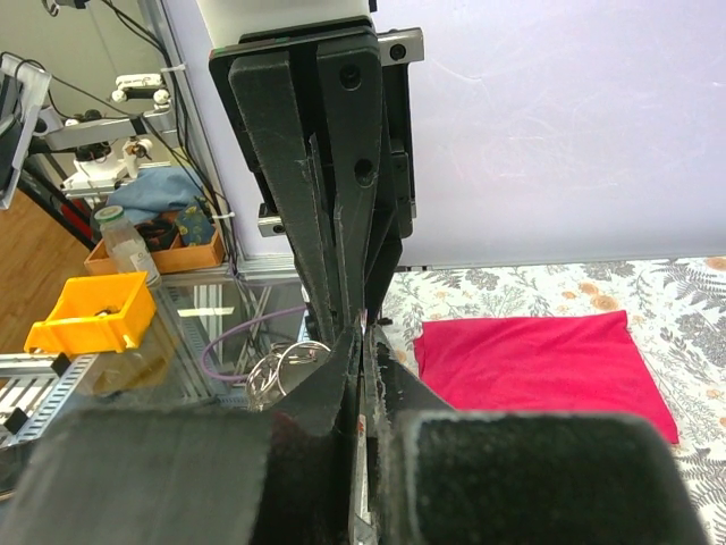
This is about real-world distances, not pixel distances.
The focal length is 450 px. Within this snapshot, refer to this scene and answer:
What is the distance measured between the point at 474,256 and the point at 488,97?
0.997ft

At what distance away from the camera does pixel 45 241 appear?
211.6cm

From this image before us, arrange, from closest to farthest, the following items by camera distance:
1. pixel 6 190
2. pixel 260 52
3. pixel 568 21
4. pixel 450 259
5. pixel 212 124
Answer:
pixel 260 52 < pixel 6 190 < pixel 568 21 < pixel 212 124 < pixel 450 259

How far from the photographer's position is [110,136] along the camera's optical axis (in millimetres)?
731

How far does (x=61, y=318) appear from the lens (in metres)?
0.757

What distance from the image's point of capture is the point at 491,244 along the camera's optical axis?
86.6cm

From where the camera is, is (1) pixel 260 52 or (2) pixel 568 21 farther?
(2) pixel 568 21

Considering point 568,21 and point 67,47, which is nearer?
point 568,21

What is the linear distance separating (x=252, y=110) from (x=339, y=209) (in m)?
0.045

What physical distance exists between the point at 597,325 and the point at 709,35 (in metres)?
0.447

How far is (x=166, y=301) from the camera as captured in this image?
2.727 ft

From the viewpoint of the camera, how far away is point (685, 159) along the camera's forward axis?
74.3cm

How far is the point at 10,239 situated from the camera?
194.6 centimetres

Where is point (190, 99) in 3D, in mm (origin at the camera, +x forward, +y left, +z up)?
(711, 285, 287)

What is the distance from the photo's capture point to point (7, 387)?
0.693 meters

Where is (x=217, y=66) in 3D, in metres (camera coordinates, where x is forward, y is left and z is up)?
(0.153, 0.052, 0.073)

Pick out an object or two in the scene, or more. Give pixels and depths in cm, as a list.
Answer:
- magenta cloth (532, 363): 60.7 cm

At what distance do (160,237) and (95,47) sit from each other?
1.840 meters
